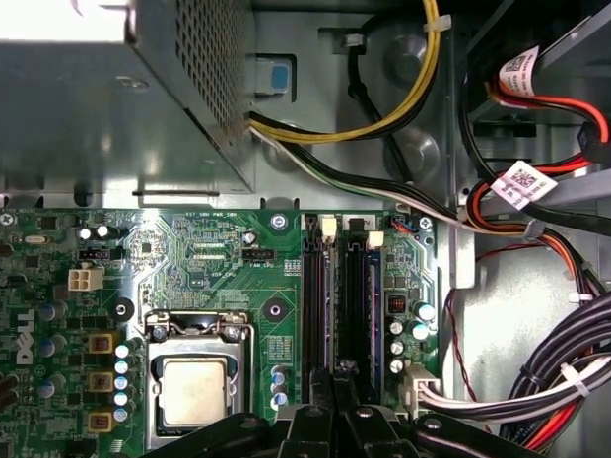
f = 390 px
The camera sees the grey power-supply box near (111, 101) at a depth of 7.6 centimeters.
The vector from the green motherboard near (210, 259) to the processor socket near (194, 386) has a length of 6.1 centimeters.
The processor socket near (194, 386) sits 18.5 centimeters from the camera.
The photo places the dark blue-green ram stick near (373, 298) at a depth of 17.7 centimeters.
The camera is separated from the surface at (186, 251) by 19.4 centimeters.
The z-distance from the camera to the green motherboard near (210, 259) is 19.4 centimeters.
